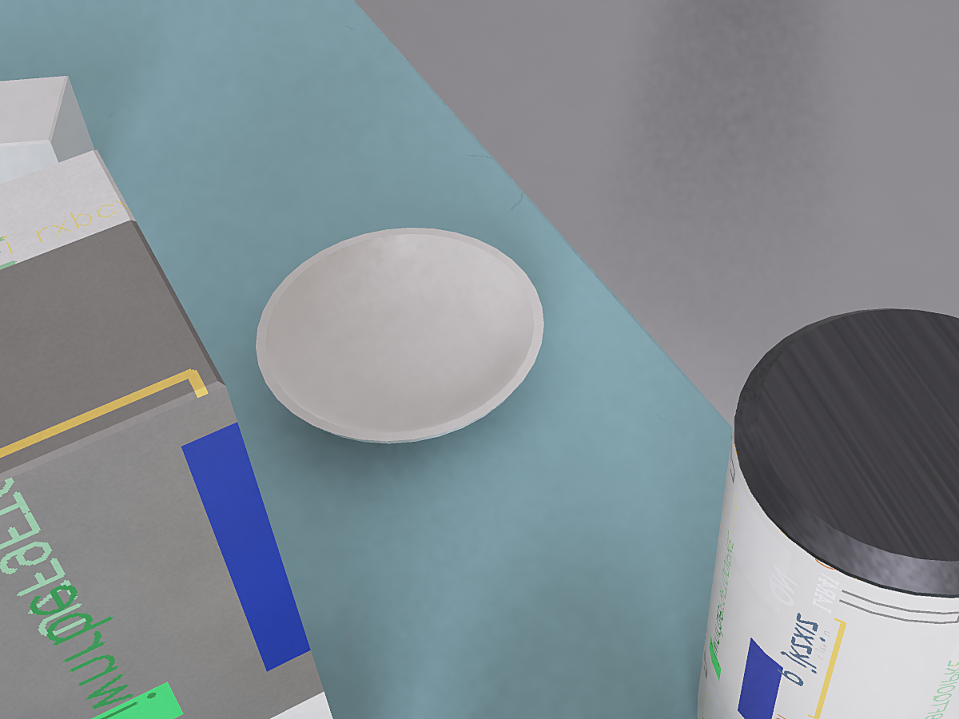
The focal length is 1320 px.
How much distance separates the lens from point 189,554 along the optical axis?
0.217 m

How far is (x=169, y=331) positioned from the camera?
20.2cm

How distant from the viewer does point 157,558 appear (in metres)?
0.214

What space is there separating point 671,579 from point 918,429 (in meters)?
0.135

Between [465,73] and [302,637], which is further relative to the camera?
[465,73]

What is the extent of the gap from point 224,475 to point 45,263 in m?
0.046

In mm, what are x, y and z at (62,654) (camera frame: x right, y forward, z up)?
(-69, 219, -49)

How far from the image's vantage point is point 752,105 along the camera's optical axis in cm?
170.9

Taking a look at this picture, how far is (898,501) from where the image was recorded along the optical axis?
0.753 ft

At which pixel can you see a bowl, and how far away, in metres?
(399,335), 0.423 metres

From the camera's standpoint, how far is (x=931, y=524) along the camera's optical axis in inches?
8.89

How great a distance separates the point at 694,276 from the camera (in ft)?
4.964

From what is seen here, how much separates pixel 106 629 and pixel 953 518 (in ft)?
0.474

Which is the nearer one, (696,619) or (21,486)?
(21,486)

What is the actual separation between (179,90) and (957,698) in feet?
1.258

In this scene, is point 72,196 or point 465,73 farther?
point 465,73

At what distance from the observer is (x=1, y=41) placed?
55.3cm

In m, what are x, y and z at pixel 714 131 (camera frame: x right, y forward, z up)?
(0.299, 1.679, 0.290)
